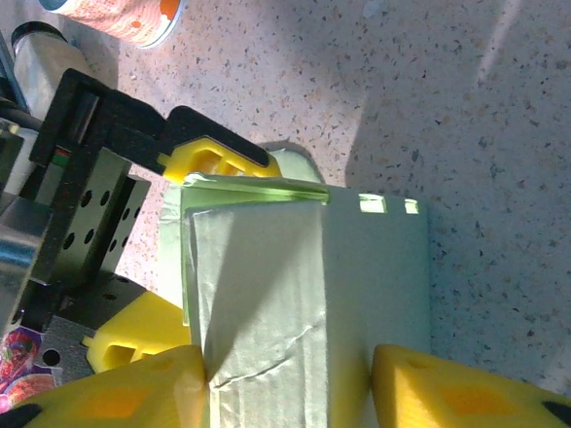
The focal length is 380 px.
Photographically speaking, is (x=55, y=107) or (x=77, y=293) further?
(x=77, y=293)

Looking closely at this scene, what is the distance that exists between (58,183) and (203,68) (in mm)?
141

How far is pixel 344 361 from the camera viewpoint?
0.086 meters

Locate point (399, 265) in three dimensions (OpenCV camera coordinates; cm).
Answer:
(3.8, 1.7, 12.8)

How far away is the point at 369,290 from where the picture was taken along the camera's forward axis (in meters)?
0.103

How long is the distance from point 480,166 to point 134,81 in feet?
0.812

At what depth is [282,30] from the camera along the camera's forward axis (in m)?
0.207

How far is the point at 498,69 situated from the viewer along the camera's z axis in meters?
0.147

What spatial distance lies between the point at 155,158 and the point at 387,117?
103 mm

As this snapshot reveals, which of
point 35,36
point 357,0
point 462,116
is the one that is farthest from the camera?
point 35,36

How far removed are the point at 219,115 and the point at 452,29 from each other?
0.135 metres

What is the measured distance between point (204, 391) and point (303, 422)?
2.5cm

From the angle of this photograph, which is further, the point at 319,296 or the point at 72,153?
the point at 72,153

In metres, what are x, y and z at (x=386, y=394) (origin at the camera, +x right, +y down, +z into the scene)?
(0.022, 0.039, 0.081)

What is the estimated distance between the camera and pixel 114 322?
0.476 feet

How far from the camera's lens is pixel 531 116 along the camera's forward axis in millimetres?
141

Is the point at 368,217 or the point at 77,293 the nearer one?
the point at 368,217

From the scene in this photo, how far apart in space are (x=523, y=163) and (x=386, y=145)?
2.14 inches

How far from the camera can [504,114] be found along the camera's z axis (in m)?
0.146

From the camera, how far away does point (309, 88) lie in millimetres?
196

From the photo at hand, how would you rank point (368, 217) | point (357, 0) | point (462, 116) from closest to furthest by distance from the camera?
1. point (368, 217)
2. point (462, 116)
3. point (357, 0)

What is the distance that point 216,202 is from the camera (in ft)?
0.333

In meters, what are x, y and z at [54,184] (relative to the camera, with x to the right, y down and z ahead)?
(-0.080, -0.010, 0.130)
